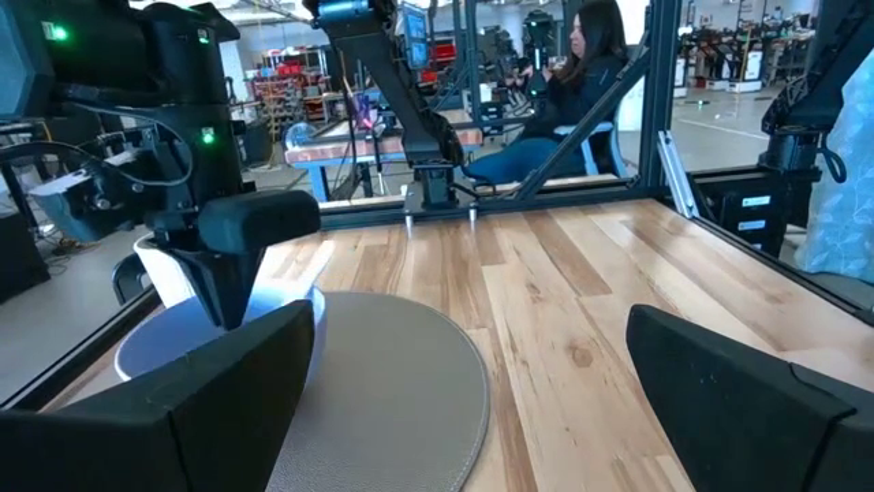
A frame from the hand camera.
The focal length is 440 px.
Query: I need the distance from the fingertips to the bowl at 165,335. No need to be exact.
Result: Roughly 34 cm.
